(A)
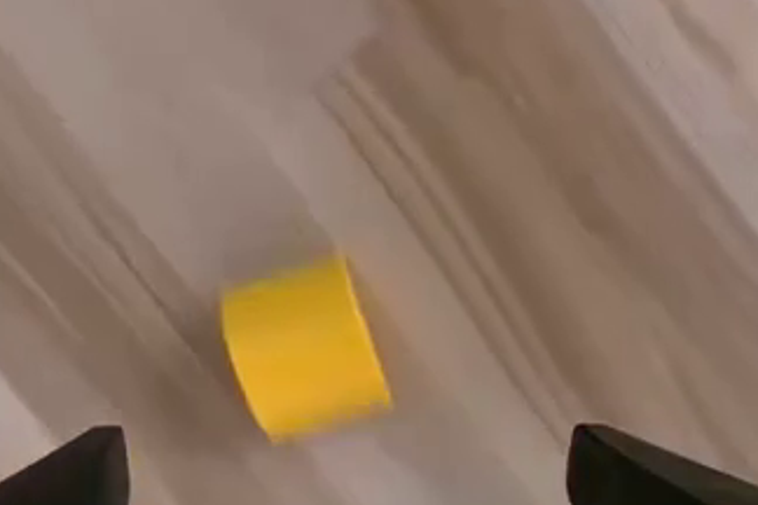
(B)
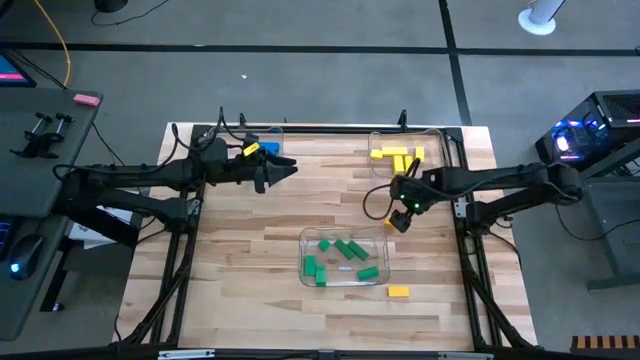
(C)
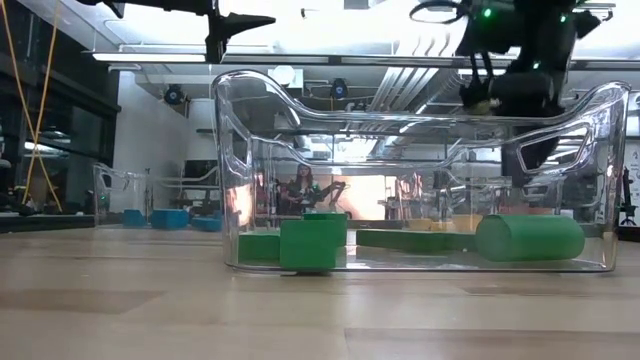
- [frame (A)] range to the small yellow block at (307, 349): 165 millimetres.
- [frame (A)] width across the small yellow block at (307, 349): 30 millimetres.
